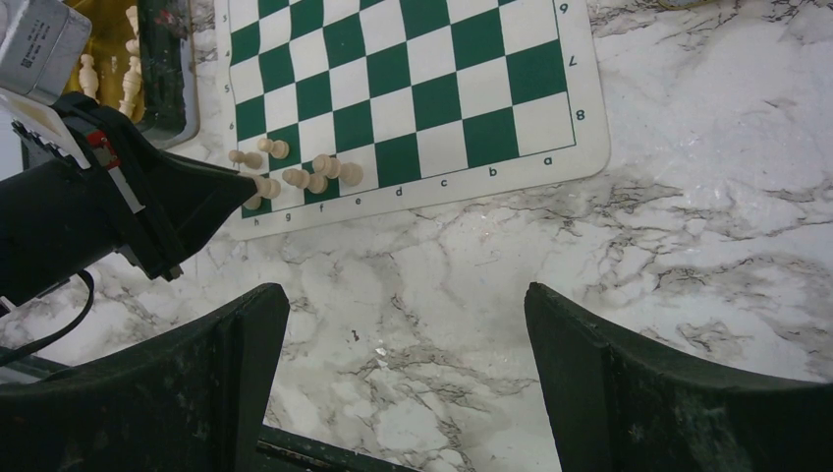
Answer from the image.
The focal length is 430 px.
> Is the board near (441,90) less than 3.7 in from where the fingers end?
nope
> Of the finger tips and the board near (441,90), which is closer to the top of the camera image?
The board near (441,90) is nearer the top of the camera image than the finger tips.
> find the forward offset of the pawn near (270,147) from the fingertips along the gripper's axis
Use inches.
The pawn near (270,147) is 8.2 in ahead.
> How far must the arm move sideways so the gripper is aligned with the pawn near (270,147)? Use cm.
I'd say 12.0 cm left.
